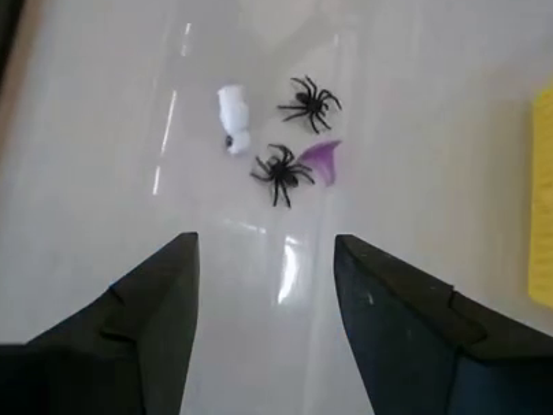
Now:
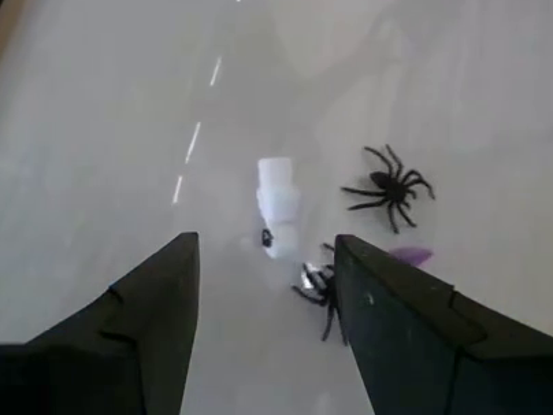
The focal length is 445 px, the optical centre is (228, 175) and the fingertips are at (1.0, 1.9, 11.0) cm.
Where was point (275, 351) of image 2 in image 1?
[242, 214]
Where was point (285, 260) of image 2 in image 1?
[242, 155]
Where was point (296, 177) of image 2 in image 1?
[245, 97]
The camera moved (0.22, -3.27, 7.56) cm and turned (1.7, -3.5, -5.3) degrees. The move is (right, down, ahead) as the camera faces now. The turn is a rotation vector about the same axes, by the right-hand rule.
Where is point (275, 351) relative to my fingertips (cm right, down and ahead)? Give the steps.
In image 1: (242, 214)
Lens distortion: small
With the camera's turn undone = (242, 214) rotated by (-1.7, 3.5, 5.3) degrees = (265, 230)
Parallax in y = 230 - 351 = -121 px
Pixels from centre = 230 - 175 = 55 px
Depth = (focal length * move down - pixels from centre * move ahead) / parallax = (445 * (-3.27) - 55 * 7.56) / (-121) = (-1455.15 - 415.8) / (-121) = -1870.95 / (-121) = 15.5 cm
Right of the camera = (x - centre x) * depth / focal length = (275 - 228) * 15.5 / 445 = 1.6 cm
Down from the camera = (y - centre y) * depth / focal length = (351 - 175) * 15.5 / 445 = 6.1 cm
From the fingertips = (right, down, depth) - fingertips = (1.6, 6.1, 15.5) - (1.0, 1.9, 11.0) = (0.6, 4.2, 4.5) cm
Between the fingers? no
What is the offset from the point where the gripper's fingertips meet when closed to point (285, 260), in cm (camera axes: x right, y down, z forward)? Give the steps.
In image 1: (242, 155)
Lens distortion: small
With the camera's turn undone = (242, 155) rotated by (-1.7, 3.5, 5.3) degrees = (270, 171)
Parallax in y = 171 - 260 = -89 px
Pixels from centre = 171 - 175 = -4 px
Depth = (focal length * move down - pixels from centre * move ahead) / parallax = (445 * (-3.27) - (-4) * 7.56) / (-89) = (-1455.15 - (-30.24)) / (-89) = -1424.91 / (-89) = 16.0 cm
Right of the camera = (x - centre x) * depth / focal length = (285 - 228) * 16.0 / 445 = 2.0 cm
Down from the camera = (y - centre y) * depth / focal length = (260 - 175) * 16.0 / 445 = 3.1 cm
From the fingertips = (right, down, depth) - fingertips = (2.0, 3.1, 16.0) - (1.0, 1.9, 11.0) = (1.0, 1.2, 5.0) cm
Between the fingers? no
